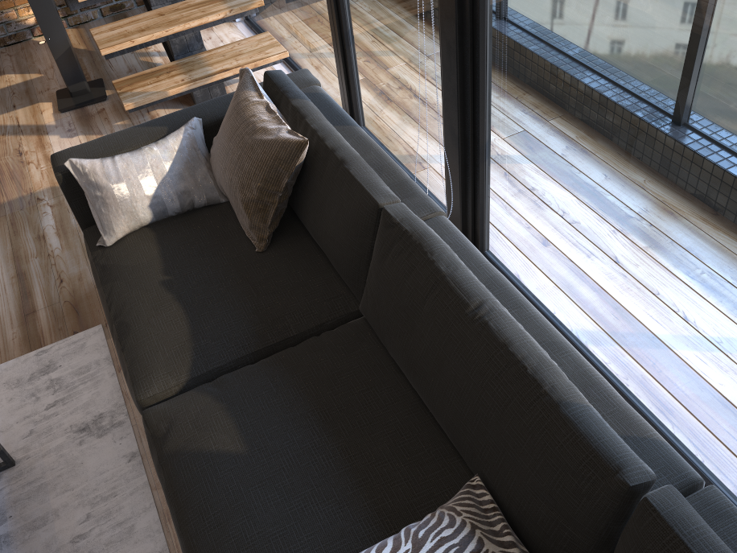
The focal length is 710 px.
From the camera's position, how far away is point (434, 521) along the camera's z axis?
4.73ft

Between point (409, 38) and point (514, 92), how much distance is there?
25.5 inches

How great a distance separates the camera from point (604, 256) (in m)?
1.97

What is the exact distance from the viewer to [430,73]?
2516 mm

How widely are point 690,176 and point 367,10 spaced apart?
165 centimetres

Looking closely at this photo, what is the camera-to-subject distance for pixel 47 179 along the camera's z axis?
344cm

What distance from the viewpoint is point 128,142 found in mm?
2466

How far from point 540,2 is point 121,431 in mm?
1775

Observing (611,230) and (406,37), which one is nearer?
(611,230)

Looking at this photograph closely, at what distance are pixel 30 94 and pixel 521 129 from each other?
3195mm

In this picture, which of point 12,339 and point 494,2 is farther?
point 12,339

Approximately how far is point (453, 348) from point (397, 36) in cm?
148

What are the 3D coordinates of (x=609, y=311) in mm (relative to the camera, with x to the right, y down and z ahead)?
(691, 102, 2057)

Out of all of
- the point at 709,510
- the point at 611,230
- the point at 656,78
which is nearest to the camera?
the point at 709,510

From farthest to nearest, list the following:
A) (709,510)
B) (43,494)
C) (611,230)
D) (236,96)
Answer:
(236,96), (43,494), (611,230), (709,510)

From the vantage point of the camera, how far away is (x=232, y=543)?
5.14 feet

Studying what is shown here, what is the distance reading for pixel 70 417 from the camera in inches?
92.5

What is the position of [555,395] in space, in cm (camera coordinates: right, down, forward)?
(37, 23, 140)

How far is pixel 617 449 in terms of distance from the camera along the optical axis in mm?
1289

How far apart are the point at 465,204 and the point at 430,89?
43 centimetres

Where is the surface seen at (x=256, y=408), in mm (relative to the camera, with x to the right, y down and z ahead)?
(-290, 341, 1829)

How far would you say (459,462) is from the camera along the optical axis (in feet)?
5.47
